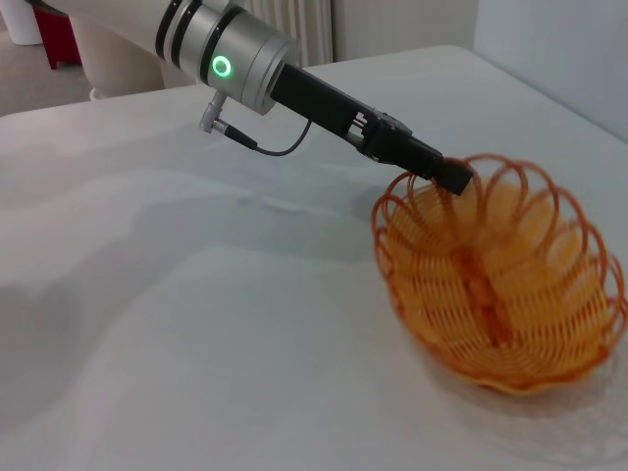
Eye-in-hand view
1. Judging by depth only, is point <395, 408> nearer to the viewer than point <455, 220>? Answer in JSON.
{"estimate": true}
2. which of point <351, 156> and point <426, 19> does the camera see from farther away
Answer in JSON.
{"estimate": "point <426, 19>"}
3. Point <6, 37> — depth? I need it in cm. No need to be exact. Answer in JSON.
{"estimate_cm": 311}
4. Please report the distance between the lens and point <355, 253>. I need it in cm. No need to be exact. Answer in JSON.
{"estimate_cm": 43}
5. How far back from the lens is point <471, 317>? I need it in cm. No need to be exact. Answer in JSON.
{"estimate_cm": 37}
